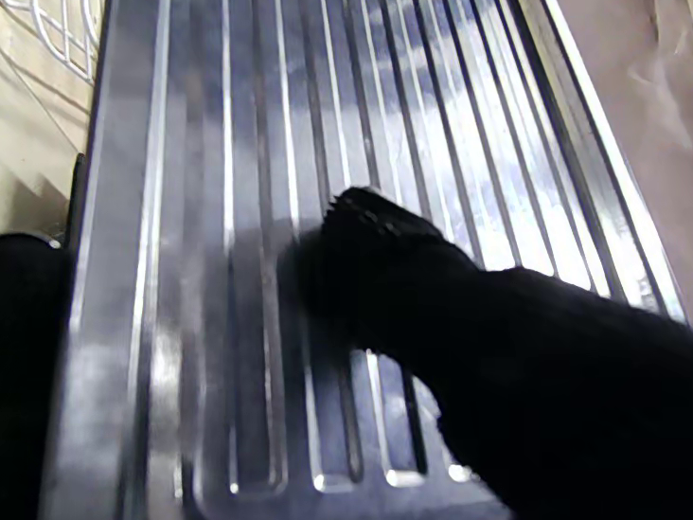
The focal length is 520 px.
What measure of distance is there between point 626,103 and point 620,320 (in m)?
0.73

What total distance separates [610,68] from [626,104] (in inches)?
2.23

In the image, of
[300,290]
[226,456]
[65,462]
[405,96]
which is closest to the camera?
[65,462]

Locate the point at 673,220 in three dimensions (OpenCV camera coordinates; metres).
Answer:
(0.394, -0.048, 0.628)

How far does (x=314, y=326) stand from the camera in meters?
0.10

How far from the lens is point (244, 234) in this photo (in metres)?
0.11

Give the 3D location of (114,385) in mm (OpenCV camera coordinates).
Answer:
(-33, 18, 72)

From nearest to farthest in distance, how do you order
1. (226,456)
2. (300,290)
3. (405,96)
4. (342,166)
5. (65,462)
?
(65,462), (226,456), (300,290), (342,166), (405,96)

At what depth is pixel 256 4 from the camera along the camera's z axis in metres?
0.14

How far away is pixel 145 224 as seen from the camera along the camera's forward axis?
0.281 feet

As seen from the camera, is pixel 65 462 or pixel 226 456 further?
pixel 226 456

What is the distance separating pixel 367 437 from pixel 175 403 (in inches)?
1.47

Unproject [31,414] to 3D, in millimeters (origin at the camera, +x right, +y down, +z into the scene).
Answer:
(-44, 21, 70)

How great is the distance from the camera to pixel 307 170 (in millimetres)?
123

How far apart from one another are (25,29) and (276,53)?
23.5cm

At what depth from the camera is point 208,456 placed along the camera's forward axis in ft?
0.28

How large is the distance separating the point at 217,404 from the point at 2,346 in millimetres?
34

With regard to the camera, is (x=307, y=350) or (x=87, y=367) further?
(x=307, y=350)

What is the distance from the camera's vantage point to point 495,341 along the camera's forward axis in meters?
0.07

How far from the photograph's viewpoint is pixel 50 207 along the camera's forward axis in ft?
0.98

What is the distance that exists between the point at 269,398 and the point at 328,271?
29mm

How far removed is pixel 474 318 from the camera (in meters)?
0.07

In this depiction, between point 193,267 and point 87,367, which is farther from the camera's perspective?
point 193,267
